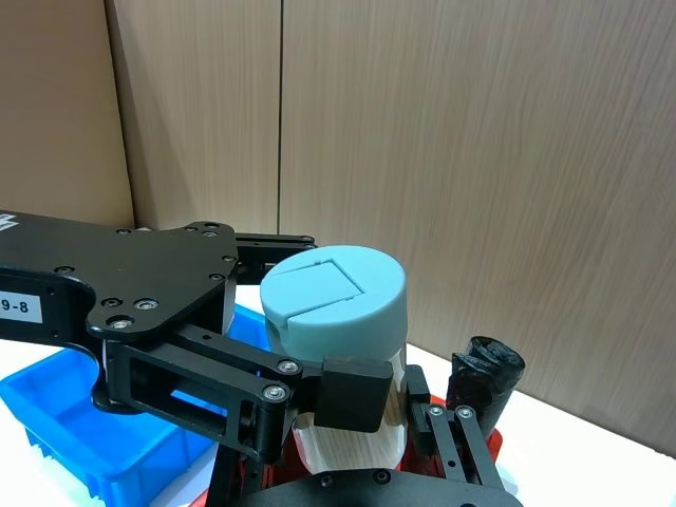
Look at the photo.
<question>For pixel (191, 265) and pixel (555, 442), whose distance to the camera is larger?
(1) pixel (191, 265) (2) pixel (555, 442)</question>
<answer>(2)</answer>
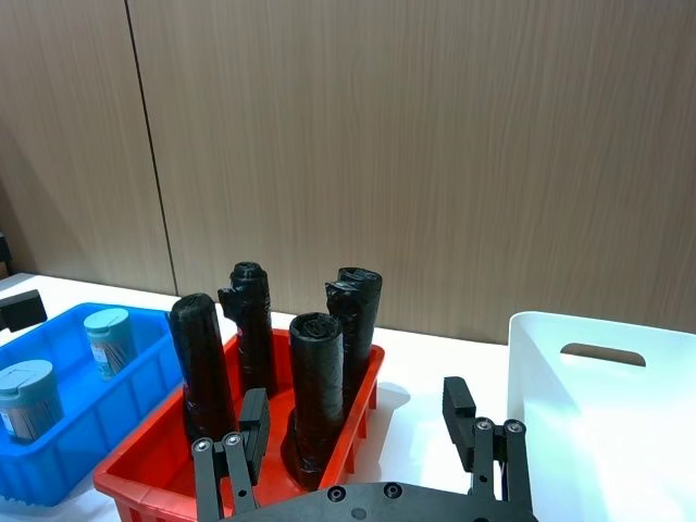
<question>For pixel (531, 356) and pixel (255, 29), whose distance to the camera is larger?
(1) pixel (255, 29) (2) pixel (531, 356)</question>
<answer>(1)</answer>
